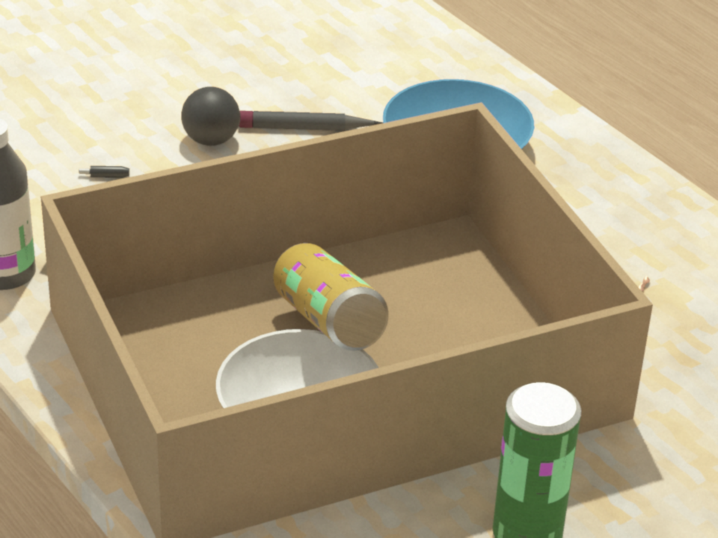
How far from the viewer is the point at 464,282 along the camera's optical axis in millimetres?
1637

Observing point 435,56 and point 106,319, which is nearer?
point 106,319

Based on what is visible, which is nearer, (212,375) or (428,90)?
(212,375)

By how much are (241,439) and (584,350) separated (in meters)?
0.281

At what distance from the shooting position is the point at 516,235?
162.5 cm

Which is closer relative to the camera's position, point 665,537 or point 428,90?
point 665,537

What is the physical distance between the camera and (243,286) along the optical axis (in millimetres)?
1622

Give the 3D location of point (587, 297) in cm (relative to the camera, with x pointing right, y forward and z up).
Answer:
(18.6, 152.2, -2.3)

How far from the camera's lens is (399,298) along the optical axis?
1617mm

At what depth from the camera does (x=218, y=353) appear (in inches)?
61.12

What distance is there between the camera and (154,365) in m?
1.538

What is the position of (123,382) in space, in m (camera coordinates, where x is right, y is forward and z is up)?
(-0.173, 1.373, -0.083)

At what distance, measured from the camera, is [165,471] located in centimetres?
133.1

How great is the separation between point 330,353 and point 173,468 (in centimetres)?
23.0

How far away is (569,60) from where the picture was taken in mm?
3603

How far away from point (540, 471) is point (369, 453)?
0.477ft

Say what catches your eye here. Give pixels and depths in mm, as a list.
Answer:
- plug (105, 171): 1739 mm

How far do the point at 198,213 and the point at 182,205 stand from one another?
19 mm
